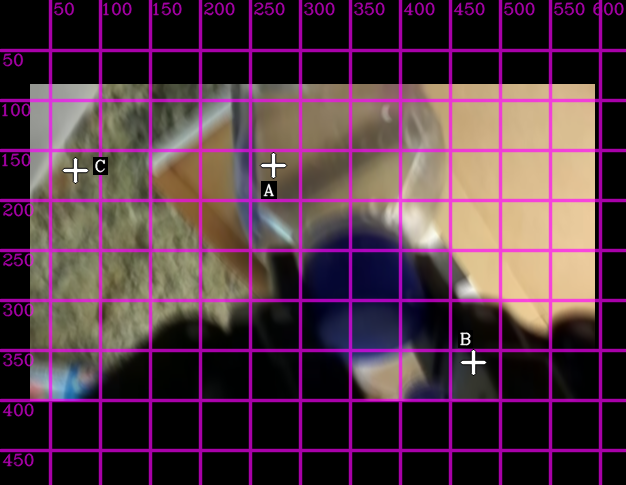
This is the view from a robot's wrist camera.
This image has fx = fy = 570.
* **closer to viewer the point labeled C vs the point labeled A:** The point labeled A
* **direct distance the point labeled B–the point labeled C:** 40 cm
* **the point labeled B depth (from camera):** 12 cm
